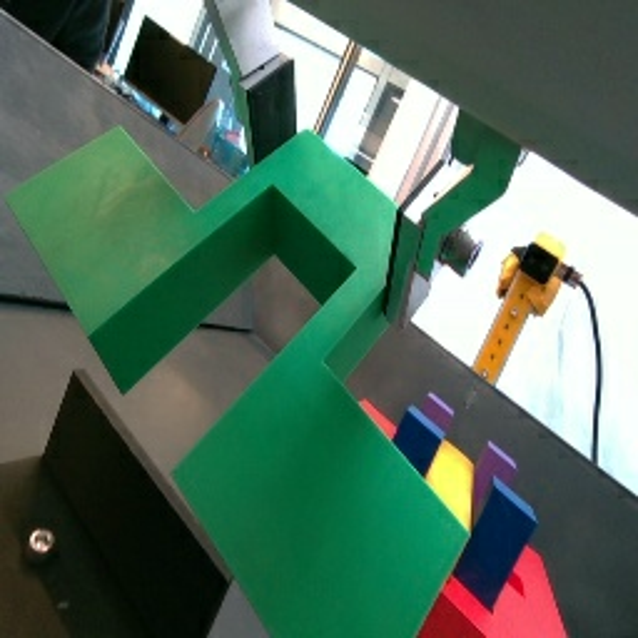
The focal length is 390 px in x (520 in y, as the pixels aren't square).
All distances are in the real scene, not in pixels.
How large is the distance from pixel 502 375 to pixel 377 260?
20.55 inches

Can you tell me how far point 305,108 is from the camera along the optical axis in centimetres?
269.6

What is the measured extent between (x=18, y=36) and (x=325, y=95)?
2513 mm

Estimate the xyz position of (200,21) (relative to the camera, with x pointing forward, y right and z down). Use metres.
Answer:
(3.270, -0.945, -1.895)

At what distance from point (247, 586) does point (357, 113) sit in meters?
2.743

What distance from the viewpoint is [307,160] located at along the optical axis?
0.708ft

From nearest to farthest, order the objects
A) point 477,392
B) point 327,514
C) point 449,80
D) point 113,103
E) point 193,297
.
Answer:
point 449,80 → point 327,514 → point 193,297 → point 113,103 → point 477,392

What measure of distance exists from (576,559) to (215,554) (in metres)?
0.489

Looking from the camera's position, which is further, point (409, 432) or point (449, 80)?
point (409, 432)

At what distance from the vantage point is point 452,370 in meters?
0.547

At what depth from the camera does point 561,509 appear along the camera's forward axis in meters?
0.478

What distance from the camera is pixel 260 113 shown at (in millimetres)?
206

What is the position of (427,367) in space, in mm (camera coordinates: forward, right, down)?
(559, 166, 53)

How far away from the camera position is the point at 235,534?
0.138 metres

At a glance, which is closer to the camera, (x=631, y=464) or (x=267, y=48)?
(x=267, y=48)

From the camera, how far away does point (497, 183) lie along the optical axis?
0.131 meters

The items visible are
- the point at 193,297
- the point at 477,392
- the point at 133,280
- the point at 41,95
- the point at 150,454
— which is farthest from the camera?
the point at 477,392

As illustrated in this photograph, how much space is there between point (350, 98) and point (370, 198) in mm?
2661

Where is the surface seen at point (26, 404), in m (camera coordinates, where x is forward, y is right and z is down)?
(0.244, -0.181, 0.041)

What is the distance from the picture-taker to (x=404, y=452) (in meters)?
0.290

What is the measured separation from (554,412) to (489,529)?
0.419 m

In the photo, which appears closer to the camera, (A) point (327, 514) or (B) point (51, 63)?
(A) point (327, 514)

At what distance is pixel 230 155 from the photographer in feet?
10.061
